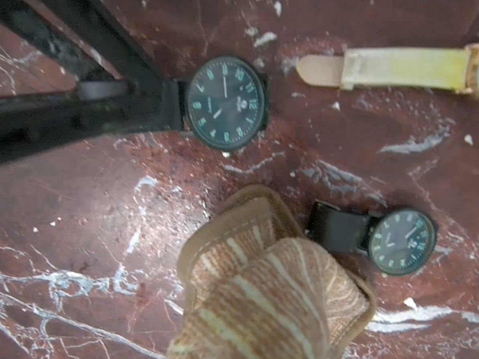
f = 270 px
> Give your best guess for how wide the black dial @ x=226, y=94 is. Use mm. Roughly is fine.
Best guess: 37 millimeters.
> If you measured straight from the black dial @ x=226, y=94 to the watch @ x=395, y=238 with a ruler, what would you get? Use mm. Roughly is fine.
122 millimeters or so.
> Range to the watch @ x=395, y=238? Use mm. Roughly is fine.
It's 159 millimeters away.
